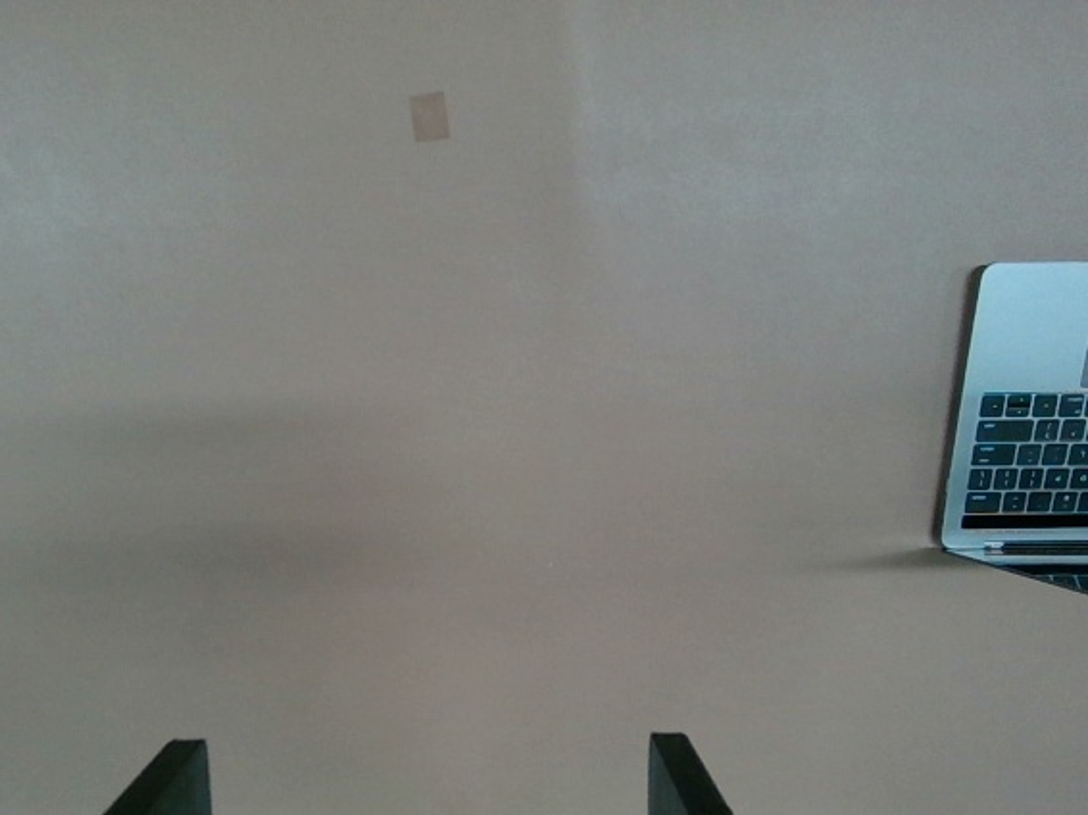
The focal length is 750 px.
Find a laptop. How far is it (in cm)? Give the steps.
Position in the image: (1017, 462)
Edges: (1013, 264), (1013, 569)
Apparent size = 569 - 264 = 305 px
Actual size ≈ 22.8 cm
Distance from the camera = focal length · actual size / apparent size = 750 · 22.8 / 305 = 56.1 cm
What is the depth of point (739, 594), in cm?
58.2
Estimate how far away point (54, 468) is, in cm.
56.3
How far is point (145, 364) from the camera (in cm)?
54.3
